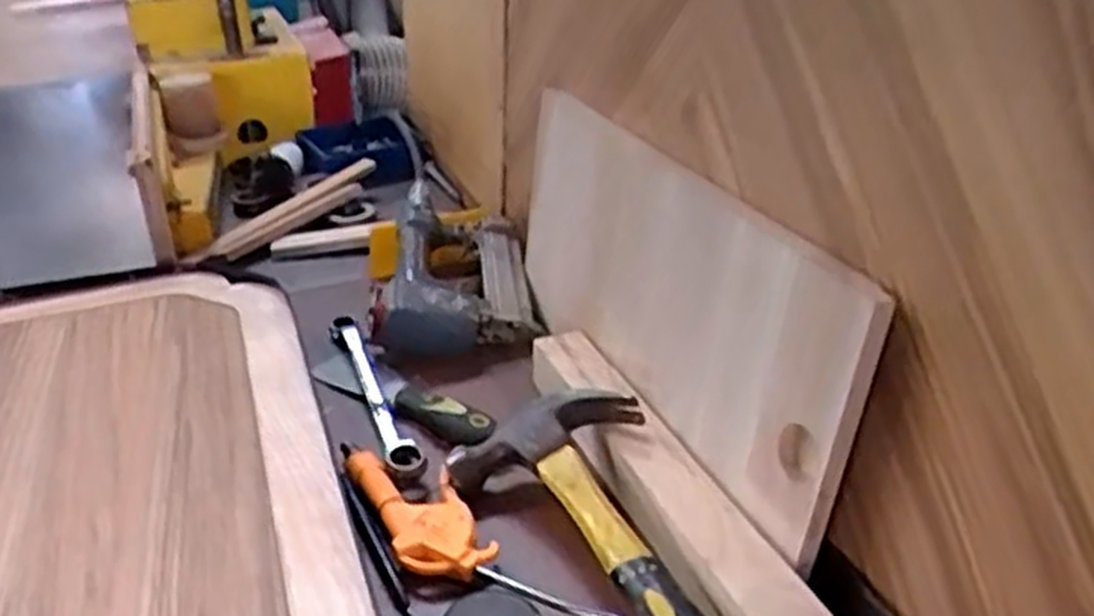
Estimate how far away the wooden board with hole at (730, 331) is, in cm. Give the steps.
Edges: (548, 90), (806, 569)
True size ≈ 37.9 cm
Apparent size = √((806 − 548)² + (569 − 90)²) = 544 px
Focal length ≈ 940 px
Distance = focal length × true size / apparent size = 940 × 37.9 / 544 = 65.5 cm
